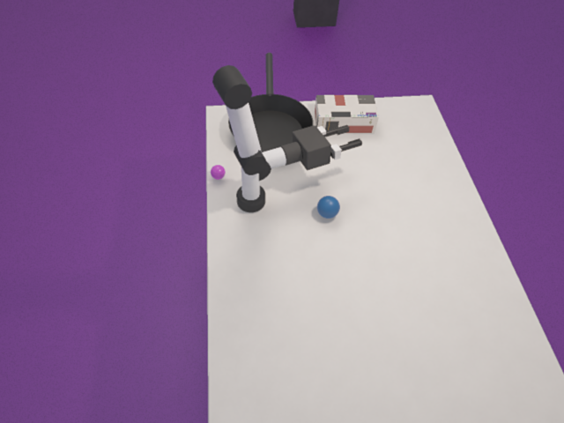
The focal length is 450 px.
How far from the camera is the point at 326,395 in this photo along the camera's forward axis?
87.1 cm

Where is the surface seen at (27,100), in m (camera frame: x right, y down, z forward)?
(-1.322, -0.576, 2.274)

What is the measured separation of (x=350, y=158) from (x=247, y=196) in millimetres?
335

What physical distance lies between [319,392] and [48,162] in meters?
1.727

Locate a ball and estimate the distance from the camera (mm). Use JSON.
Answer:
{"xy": [328, 206], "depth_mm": 1083}

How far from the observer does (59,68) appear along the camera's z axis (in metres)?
2.445

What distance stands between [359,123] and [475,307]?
0.574 metres

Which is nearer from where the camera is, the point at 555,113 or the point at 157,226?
the point at 157,226

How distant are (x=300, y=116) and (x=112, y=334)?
99.3 cm

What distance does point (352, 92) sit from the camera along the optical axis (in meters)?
2.404

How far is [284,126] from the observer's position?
4.311ft

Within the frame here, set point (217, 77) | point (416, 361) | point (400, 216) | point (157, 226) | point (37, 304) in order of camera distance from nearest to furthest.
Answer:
point (217, 77)
point (416, 361)
point (400, 216)
point (37, 304)
point (157, 226)

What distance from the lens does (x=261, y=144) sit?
4.157 ft

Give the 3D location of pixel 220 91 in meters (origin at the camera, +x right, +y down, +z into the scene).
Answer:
(-0.113, -0.222, 0.822)

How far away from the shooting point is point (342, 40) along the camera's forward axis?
105.79 inches

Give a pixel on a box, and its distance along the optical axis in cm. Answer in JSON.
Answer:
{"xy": [346, 113], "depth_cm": 126.8}

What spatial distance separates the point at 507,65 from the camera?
2589mm

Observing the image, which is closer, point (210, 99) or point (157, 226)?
point (157, 226)

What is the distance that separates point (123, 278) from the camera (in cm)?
169.0
